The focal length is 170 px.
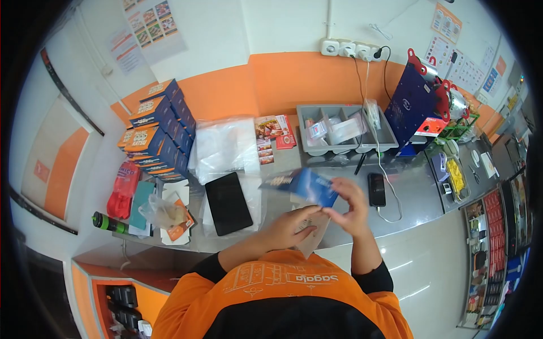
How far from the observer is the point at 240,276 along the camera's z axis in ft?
0.899

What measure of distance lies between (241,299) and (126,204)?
951mm

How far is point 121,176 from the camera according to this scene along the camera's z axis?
2.462 ft

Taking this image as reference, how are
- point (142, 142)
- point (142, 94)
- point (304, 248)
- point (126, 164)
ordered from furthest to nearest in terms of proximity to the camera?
1. point (126, 164)
2. point (142, 94)
3. point (142, 142)
4. point (304, 248)

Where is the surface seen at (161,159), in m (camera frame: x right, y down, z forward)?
(-0.469, -0.053, 0.607)

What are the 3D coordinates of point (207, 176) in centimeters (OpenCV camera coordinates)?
(-31.8, 1.8, 77.8)

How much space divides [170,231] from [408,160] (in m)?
1.314

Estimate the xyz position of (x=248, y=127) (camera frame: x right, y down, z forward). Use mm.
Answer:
(-128, -222, 841)

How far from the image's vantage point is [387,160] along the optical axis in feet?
2.658

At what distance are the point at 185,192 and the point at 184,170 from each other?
11.7 centimetres

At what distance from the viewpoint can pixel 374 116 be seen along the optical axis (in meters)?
0.783

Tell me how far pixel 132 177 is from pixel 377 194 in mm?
1317

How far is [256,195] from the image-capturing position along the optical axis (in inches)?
28.61

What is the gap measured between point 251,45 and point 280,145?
0.511m

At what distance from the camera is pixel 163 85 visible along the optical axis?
56.9cm

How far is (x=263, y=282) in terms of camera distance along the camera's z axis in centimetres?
25.9

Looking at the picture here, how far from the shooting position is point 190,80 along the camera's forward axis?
2.169ft

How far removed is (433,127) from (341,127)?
0.472m

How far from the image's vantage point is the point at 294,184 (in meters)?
0.354

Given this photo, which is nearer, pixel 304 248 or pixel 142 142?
pixel 304 248

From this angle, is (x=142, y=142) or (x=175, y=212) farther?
(x=175, y=212)

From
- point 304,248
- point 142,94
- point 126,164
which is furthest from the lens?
point 126,164

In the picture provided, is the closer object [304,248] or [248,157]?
[304,248]
